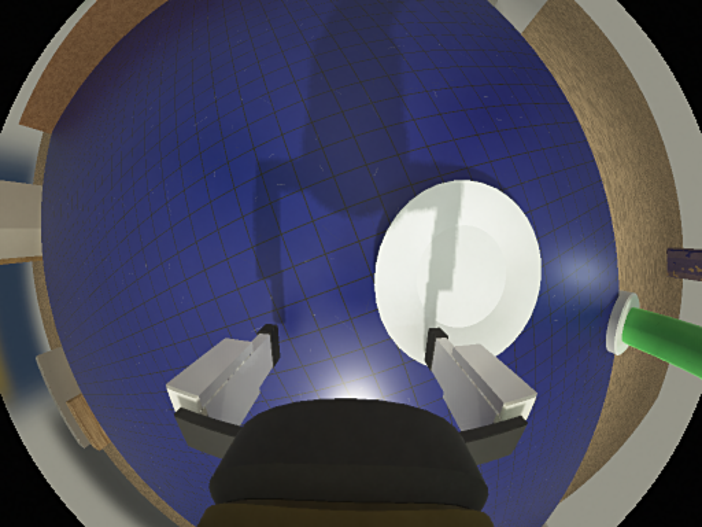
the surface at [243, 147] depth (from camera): 161 millimeters
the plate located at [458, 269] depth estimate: 160 millimeters
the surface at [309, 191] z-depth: 163 millimeters
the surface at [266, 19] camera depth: 149 millimeters
